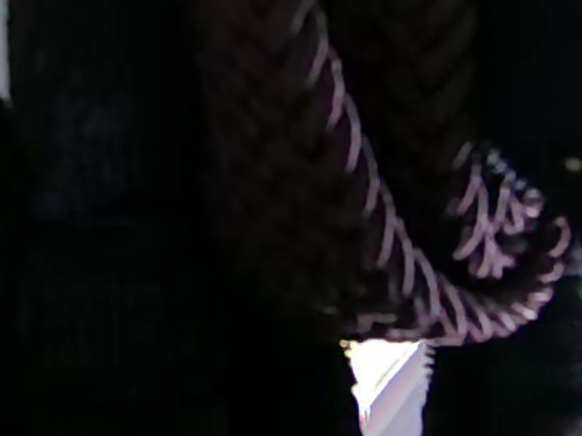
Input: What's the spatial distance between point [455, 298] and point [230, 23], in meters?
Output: 0.042 m.
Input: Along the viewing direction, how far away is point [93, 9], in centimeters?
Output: 8.2 cm.
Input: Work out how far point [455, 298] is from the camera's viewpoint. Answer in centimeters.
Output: 9.4 cm.
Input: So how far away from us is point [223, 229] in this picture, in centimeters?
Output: 8.8 cm.
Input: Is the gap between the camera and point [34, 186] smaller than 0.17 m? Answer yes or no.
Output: Yes.
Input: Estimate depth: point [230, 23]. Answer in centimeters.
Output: 8.1 cm.
